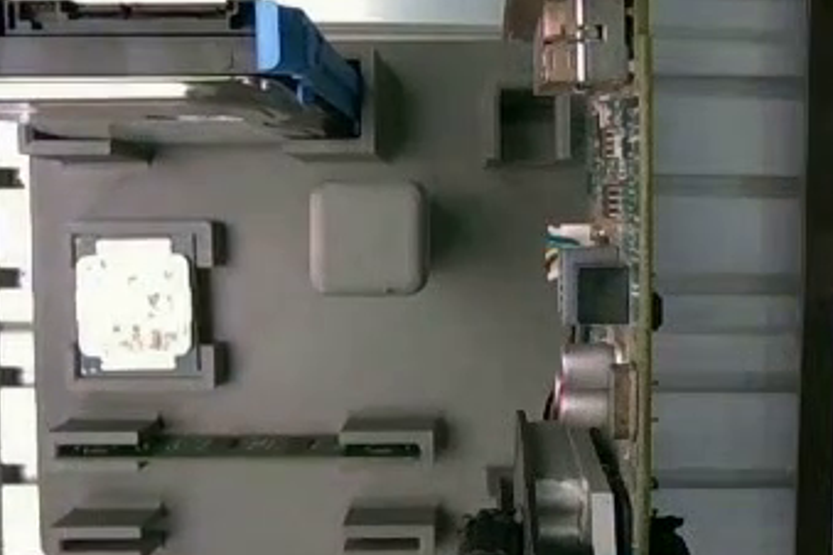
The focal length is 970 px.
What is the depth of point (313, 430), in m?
0.39
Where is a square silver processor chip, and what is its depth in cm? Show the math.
Location: (131, 278)
Edge pixels: (135, 239), (135, 372)
Apparent size = 372 - 239 = 133 px
Physical size ≈ 5.1 cm
Distance from the camera = focal length × physical size / apparent size = 970 × 5.1 / 133 = 37.2 cm
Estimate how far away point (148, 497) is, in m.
0.39
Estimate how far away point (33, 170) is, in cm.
37.9
